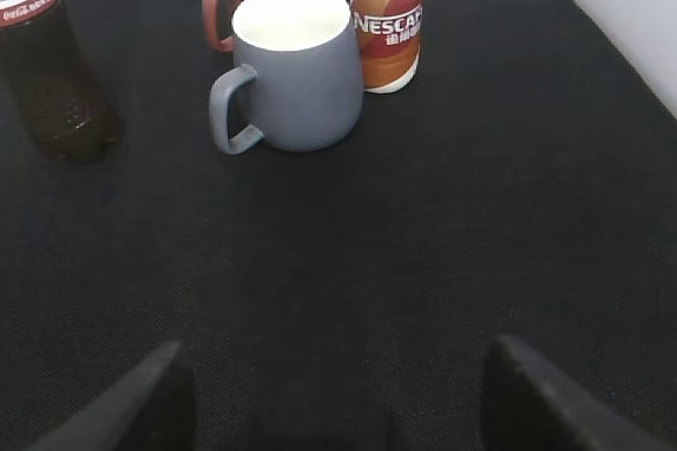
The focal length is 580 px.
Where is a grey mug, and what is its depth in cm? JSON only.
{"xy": [290, 77], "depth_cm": 29.2}
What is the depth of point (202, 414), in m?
0.24
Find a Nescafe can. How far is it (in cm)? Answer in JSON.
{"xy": [388, 41], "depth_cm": 33.3}
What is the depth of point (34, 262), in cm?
29.4
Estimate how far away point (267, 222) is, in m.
0.30
